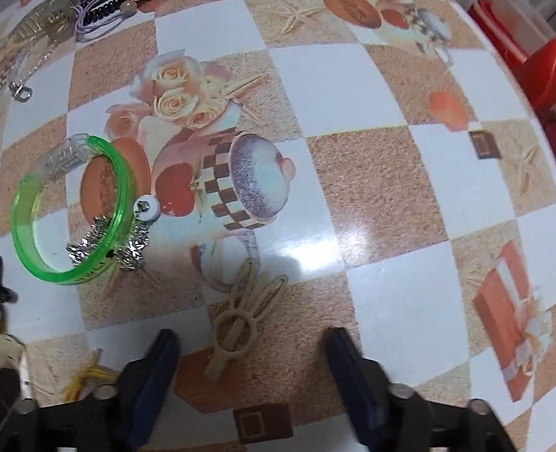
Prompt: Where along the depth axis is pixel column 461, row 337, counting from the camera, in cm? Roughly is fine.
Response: about 13 cm

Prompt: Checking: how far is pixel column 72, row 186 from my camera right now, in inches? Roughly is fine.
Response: about 5 in

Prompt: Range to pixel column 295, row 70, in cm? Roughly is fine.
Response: about 15 cm

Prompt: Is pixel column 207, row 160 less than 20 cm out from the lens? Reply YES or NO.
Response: YES

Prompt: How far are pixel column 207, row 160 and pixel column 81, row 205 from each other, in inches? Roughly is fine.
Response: about 3 in

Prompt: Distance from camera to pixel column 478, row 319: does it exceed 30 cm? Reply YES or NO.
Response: NO

